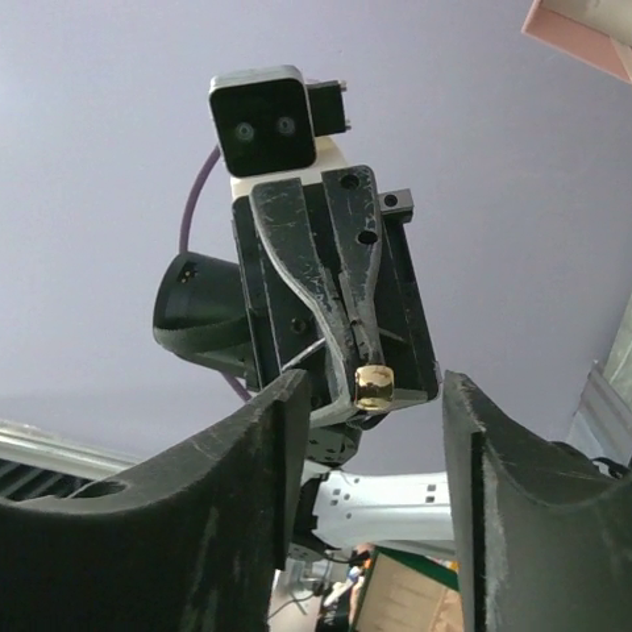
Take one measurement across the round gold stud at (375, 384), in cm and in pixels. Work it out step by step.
Physical size ≈ 1.2 cm
Endpoints: (375, 365), (375, 410)
Size in pixels = 410 - 365 = 45 px
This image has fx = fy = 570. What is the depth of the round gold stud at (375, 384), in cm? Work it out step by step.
Depth = focal length * physical size / size in pixels = 570 * 1.2 / 45 = 15.2 cm
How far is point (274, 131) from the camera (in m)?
0.252
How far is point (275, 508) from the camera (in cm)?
10.2
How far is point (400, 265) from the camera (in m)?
0.256
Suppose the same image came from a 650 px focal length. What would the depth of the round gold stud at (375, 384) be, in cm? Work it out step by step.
Depth = focal length * physical size / size in pixels = 650 * 1.2 / 45 = 17.3 cm
